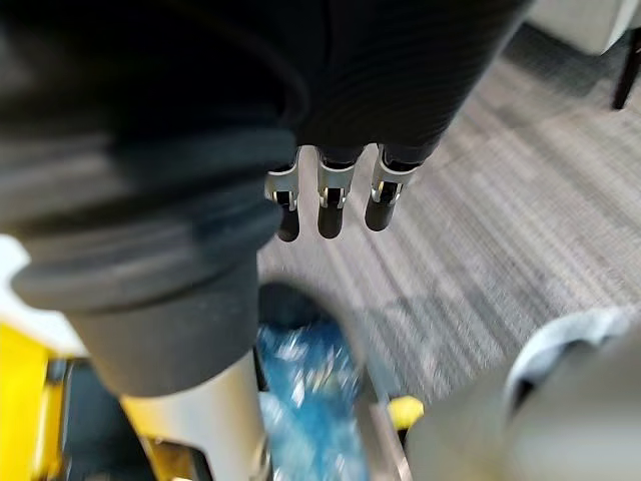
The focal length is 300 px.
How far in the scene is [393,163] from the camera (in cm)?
11.7

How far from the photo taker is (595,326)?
0.390 feet

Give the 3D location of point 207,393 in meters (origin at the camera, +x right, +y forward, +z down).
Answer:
(-0.022, 0.064, 0.030)

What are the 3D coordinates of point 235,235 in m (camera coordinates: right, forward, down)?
(-0.014, 0.057, -0.003)

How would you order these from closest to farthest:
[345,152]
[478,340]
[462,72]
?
[462,72], [345,152], [478,340]

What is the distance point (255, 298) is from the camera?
0.231 ft

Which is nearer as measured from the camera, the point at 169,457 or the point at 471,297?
the point at 169,457

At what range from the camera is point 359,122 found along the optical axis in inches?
2.71

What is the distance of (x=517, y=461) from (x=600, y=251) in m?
0.557

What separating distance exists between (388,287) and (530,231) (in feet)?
0.886

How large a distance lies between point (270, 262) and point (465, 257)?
17.00 inches

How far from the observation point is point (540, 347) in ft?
0.408

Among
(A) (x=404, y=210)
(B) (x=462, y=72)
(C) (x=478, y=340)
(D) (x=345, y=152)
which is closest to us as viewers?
(B) (x=462, y=72)

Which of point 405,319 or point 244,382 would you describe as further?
point 405,319

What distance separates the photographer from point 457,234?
0.592 metres

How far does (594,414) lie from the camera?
0.096 m

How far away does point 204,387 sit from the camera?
6.3 centimetres

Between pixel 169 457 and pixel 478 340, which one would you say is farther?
pixel 478 340

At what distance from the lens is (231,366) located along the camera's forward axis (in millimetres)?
66

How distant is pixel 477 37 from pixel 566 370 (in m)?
0.120

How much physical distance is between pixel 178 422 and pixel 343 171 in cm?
10.4

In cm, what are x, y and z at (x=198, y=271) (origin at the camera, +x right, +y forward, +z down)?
(-2.0, 5.3, 0.3)
